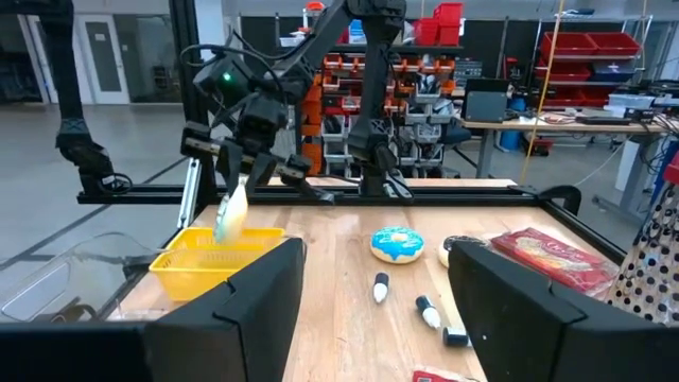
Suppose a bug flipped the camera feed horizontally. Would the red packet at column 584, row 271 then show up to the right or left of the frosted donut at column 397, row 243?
Left
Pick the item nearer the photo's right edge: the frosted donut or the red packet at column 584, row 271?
The red packet
